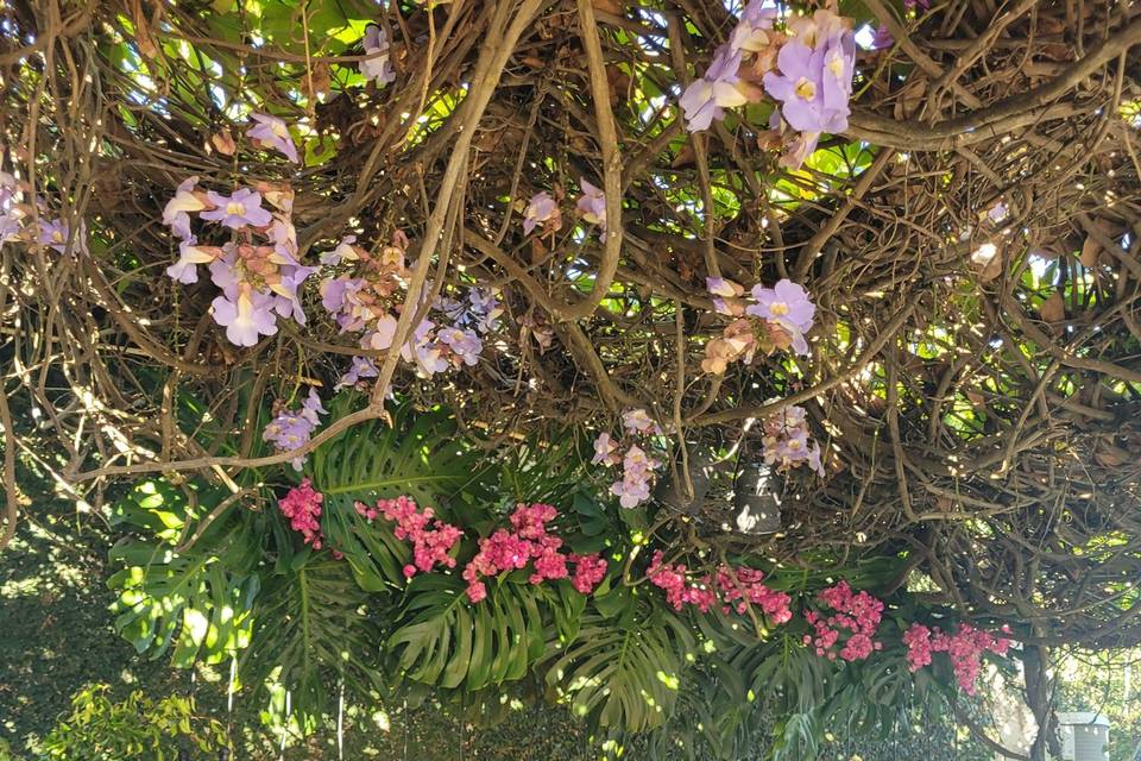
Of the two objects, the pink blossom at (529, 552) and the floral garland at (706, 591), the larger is the floral garland.
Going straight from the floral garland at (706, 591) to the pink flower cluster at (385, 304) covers 6 feet.
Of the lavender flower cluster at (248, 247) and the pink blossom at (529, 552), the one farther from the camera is the pink blossom.
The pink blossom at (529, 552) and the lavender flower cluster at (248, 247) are 6 feet apart.
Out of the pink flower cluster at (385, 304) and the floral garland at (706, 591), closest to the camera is the pink flower cluster.
